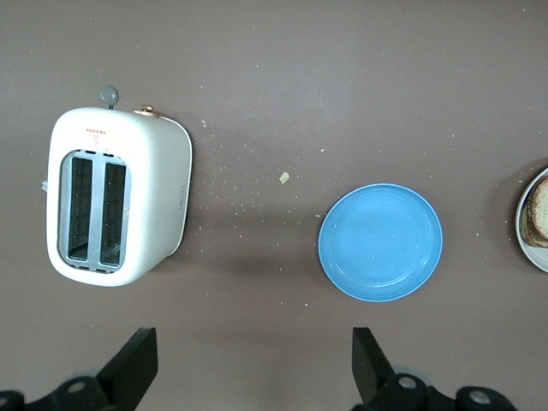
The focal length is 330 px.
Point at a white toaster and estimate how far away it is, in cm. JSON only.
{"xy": [118, 166], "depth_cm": 42.4}
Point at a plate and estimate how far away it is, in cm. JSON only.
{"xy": [381, 237], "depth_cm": 55.1}
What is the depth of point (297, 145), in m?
0.534
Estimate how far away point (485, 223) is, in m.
0.542
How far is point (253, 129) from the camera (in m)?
0.532
